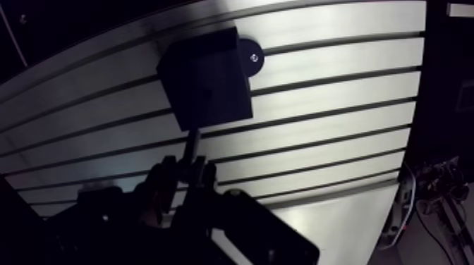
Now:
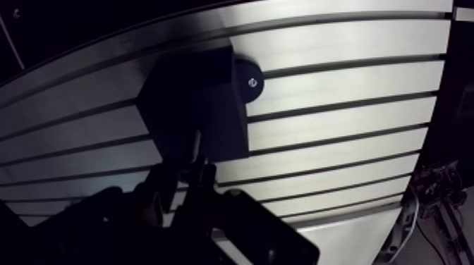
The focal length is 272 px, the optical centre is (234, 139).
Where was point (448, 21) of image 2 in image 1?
[424, 2]
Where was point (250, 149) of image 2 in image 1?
[253, 119]
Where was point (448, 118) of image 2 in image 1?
[447, 113]
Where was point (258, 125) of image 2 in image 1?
[260, 98]
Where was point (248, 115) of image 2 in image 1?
[251, 88]
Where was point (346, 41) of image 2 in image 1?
[333, 21]
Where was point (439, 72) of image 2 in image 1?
[420, 48]
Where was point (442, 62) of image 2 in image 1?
[422, 39]
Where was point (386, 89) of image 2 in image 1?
[372, 64]
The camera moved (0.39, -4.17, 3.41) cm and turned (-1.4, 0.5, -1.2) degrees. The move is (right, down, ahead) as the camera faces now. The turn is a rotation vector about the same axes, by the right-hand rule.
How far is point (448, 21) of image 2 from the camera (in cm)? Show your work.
In image 1: (424, 2)
Lens distortion: too large to triangulate
Estimated depth ~ 19.9 cm
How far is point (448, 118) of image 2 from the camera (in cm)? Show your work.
In image 1: (447, 113)
Lens distortion: too large to triangulate
Estimated depth ~ 145.7 cm
